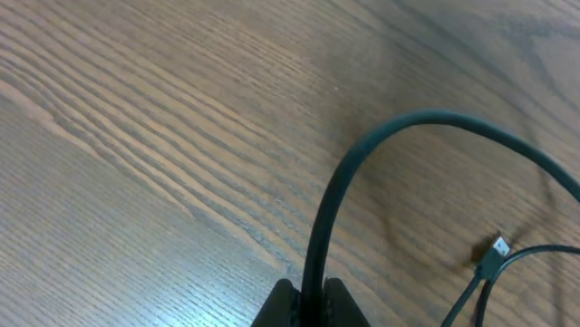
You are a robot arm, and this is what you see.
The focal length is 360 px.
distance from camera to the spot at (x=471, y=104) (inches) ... 10.6
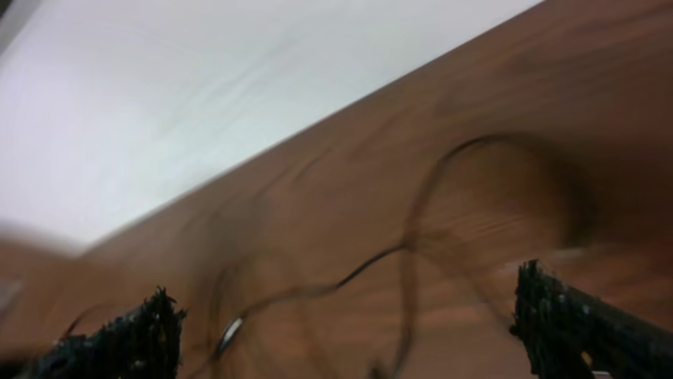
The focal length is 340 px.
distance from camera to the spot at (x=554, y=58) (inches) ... 14.7
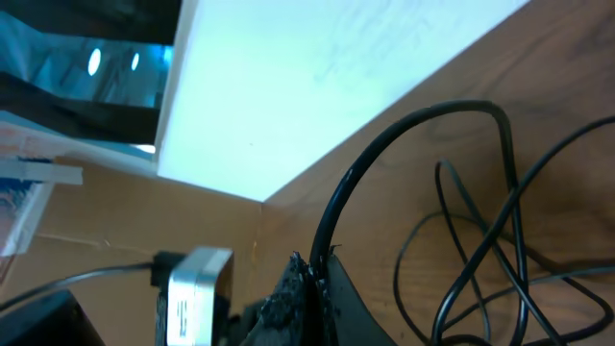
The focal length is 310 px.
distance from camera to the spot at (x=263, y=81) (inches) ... 21.2
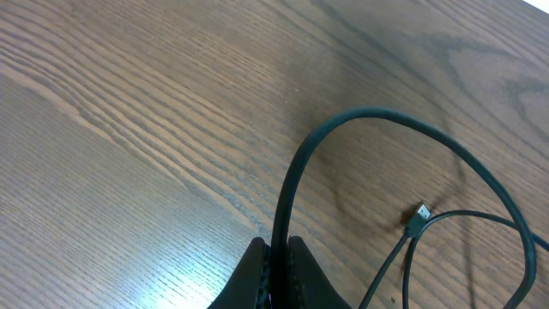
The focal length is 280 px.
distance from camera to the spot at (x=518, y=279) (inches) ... 10.0
